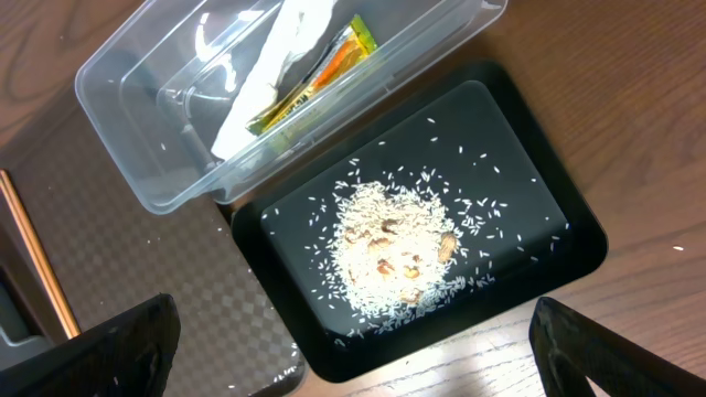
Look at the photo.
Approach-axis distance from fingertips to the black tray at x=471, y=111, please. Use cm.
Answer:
Approx. 23.7 cm
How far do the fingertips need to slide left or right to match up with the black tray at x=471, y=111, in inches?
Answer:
Right 4.0 in
